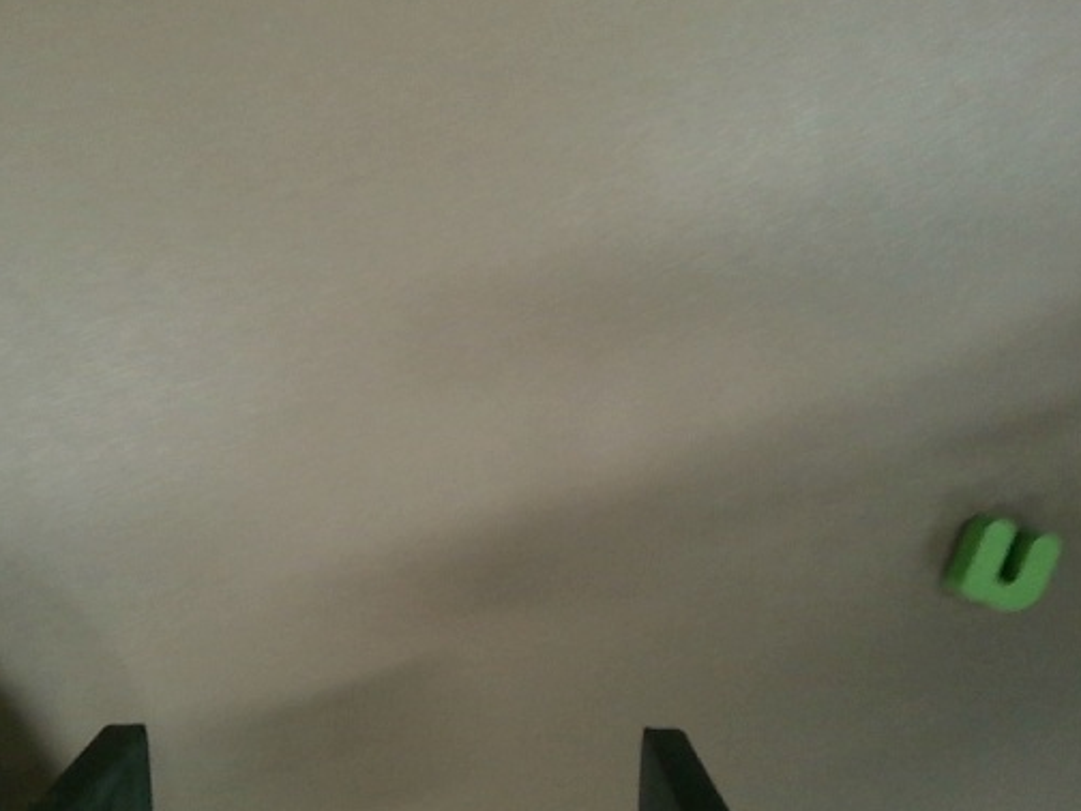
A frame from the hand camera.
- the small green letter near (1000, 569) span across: 2.6 centimetres
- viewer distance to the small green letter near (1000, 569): 24.2 centimetres
